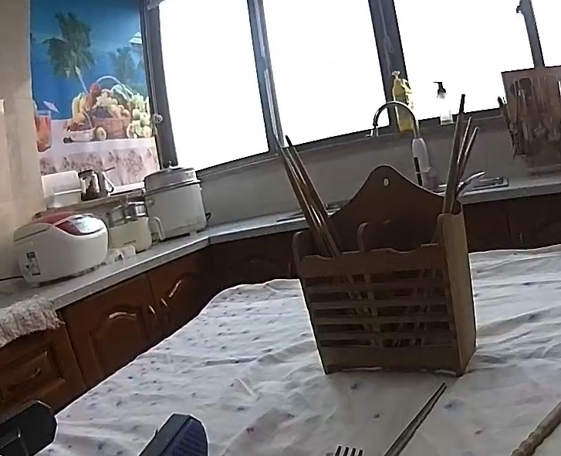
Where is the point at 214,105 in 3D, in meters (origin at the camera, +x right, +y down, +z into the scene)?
(-0.385, -0.669, 2.558)

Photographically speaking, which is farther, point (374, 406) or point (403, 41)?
point (403, 41)

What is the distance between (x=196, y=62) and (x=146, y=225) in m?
1.165

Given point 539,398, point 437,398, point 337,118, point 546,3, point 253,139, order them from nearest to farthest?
point 539,398 < point 437,398 < point 546,3 < point 337,118 < point 253,139

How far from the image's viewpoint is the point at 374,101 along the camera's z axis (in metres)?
2.181

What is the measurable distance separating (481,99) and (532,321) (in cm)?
177.9

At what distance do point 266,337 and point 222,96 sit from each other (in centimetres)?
212.8

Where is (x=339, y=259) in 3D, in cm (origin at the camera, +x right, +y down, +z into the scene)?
(5.2, 2.8, 42.0)

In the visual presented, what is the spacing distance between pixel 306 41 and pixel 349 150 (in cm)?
65.1

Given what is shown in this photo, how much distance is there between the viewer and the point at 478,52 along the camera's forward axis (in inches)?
76.10

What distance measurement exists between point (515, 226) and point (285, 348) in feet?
3.458

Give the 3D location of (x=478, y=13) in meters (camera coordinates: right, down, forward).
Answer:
(0.845, -1.019, 1.904)

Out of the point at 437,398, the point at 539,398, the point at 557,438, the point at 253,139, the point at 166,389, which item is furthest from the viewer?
the point at 253,139

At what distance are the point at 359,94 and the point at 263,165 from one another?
0.577 meters

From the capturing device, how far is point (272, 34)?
236.8 centimetres

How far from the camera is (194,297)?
1.666m

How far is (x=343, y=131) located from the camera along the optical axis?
7.454 feet

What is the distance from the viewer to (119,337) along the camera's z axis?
1.323 meters

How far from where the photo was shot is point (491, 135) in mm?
1809

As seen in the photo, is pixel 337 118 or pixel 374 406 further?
pixel 337 118

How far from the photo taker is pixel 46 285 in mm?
1473

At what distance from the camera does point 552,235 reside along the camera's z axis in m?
1.255

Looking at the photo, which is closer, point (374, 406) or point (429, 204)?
point (374, 406)
